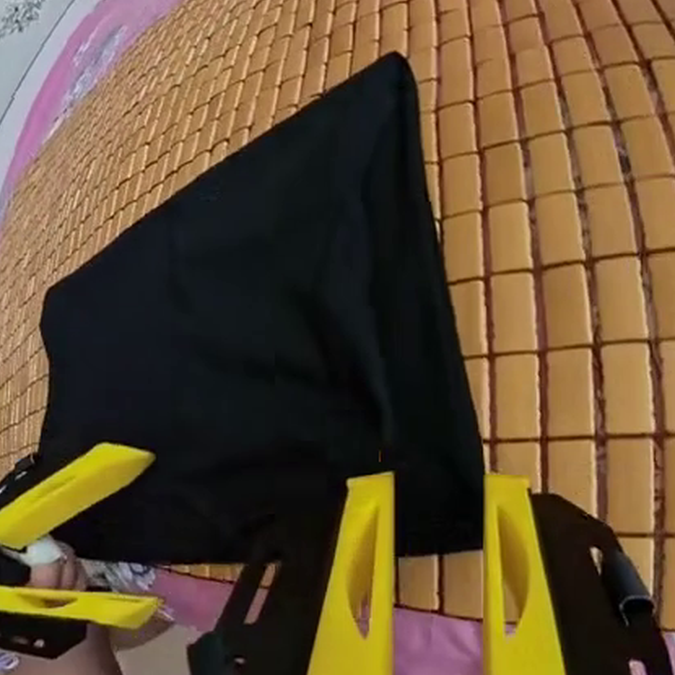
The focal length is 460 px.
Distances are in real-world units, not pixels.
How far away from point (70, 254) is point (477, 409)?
0.520 meters

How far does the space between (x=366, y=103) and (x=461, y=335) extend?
15.3cm

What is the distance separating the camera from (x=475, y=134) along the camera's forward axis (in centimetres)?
21.9

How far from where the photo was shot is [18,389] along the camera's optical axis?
54.0 centimetres

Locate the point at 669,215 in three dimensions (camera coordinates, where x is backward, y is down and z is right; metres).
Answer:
(-0.149, -0.056, 0.123)

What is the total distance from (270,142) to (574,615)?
30.3 cm

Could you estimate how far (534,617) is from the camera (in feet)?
0.201

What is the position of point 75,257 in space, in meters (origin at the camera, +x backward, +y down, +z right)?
(-0.494, -0.105, -0.297)

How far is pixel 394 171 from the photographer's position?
230 millimetres

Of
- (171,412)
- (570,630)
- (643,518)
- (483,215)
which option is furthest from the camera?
(171,412)

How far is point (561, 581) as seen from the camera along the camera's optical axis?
6.8 cm

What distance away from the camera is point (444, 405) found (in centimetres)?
17.7

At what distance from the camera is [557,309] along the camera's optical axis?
16.6cm

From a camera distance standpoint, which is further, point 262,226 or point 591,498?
point 262,226

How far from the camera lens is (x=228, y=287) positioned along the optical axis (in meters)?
0.279

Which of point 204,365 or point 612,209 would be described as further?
point 204,365

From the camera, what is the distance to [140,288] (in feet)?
1.116

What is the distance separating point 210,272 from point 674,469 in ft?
0.887

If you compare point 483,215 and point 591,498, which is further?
point 483,215

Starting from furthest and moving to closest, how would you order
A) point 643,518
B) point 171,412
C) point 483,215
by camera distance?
point 171,412, point 483,215, point 643,518

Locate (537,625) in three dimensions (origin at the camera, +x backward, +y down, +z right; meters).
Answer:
(-0.060, 0.047, 0.033)

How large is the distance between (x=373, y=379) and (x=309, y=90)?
0.768ft

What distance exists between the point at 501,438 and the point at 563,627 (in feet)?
0.358
